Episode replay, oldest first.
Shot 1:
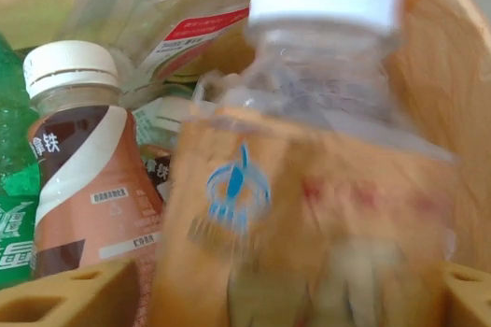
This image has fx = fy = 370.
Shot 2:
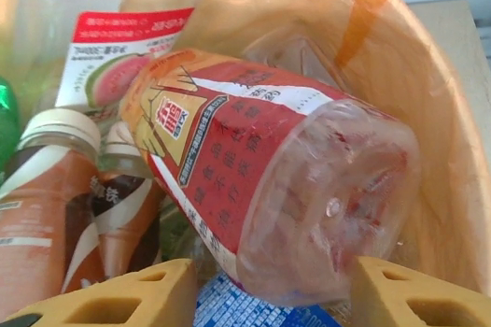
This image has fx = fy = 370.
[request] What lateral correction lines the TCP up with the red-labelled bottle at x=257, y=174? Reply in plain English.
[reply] Just about 0.4 centimeters to the left.
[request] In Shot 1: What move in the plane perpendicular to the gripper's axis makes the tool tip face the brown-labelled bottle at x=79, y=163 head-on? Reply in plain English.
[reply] Slide 6.5 centimeters to the left and 1.1 centimeters up.
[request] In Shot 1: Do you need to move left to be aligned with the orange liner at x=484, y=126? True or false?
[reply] False
